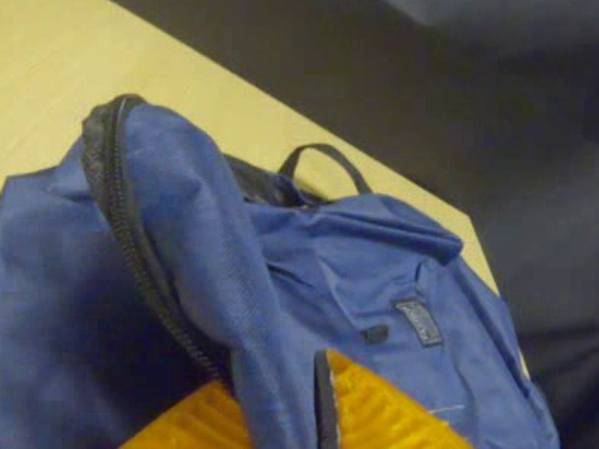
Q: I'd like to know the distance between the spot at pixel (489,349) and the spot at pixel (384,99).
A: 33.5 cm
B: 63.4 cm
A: A: 33.5 cm
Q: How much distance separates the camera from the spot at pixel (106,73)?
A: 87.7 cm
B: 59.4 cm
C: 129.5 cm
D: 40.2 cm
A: D: 40.2 cm
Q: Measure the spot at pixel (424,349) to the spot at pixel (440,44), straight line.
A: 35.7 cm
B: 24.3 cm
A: A: 35.7 cm
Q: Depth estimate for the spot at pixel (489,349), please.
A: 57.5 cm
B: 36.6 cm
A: B: 36.6 cm
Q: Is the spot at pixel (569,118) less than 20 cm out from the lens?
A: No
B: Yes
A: A: No
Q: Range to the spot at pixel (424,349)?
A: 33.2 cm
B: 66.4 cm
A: A: 33.2 cm
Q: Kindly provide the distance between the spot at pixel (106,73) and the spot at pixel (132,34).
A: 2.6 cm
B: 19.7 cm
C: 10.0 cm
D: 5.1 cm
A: C: 10.0 cm
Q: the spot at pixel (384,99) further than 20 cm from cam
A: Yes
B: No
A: A: Yes
